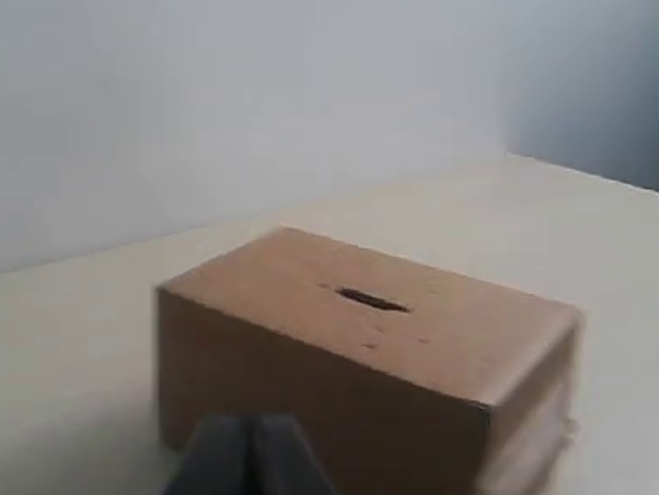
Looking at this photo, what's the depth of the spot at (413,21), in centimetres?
91.2 centimetres
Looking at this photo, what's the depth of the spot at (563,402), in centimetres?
46.8 centimetres
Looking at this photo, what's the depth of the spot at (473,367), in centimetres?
38.8 centimetres
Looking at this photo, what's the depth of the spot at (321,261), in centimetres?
49.1 centimetres
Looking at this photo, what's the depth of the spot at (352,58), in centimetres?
87.2 centimetres
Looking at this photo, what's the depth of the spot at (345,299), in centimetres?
44.5 centimetres
